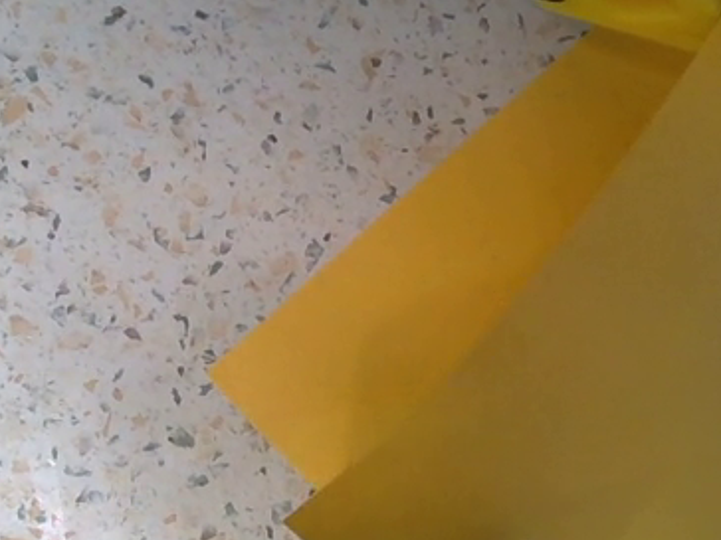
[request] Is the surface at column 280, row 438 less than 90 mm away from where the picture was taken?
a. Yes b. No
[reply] b. No
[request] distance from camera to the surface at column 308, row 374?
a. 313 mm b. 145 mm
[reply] b. 145 mm
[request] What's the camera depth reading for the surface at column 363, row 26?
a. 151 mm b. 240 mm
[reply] a. 151 mm
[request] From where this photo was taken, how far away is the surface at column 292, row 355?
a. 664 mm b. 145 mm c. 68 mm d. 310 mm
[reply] b. 145 mm
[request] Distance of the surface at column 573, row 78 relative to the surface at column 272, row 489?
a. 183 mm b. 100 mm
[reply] b. 100 mm
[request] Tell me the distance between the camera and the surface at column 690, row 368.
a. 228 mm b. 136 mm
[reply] b. 136 mm
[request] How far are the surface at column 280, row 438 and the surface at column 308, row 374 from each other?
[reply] 13 mm
